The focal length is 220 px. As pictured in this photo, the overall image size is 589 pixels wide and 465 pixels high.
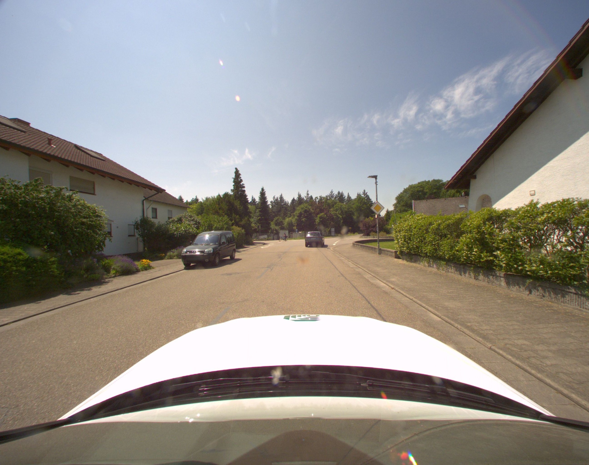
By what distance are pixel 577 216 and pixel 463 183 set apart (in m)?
9.09

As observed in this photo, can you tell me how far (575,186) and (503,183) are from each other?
2.53 metres

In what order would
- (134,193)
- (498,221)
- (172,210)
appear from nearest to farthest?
(498,221)
(134,193)
(172,210)

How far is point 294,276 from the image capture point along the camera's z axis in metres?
7.67

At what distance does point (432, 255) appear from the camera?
8.16 meters

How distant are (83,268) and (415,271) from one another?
12050 millimetres

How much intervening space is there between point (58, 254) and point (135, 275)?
2557 millimetres

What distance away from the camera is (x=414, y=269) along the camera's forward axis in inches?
313

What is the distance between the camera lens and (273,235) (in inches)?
2145

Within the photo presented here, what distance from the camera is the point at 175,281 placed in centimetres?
747

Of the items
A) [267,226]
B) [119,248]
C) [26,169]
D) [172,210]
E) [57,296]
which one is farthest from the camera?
[267,226]

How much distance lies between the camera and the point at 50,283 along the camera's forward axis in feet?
20.2

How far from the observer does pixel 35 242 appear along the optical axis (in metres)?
6.42

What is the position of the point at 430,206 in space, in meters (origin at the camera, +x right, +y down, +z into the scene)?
(25.18, -4.59, 42.15)

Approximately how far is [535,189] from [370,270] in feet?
22.1

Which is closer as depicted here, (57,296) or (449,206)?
(57,296)

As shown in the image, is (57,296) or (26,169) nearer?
(57,296)

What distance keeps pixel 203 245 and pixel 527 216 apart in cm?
1170

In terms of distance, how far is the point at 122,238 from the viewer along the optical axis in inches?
621

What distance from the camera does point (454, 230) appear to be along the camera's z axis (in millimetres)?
7417

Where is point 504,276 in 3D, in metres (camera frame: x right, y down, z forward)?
(4.78, 1.03, 5.12)

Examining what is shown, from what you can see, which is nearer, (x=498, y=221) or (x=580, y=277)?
(x=580, y=277)

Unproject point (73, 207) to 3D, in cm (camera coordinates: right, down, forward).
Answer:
(-786, -82, 771)
